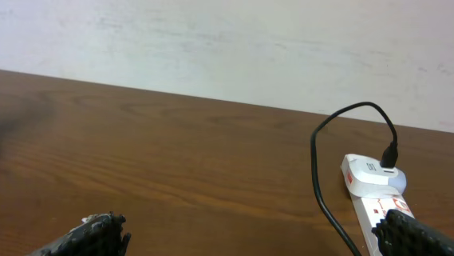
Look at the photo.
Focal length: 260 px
How far would the fingers have to move in a straight line to touch the black plug at (390, 154)? Answer: 303 mm
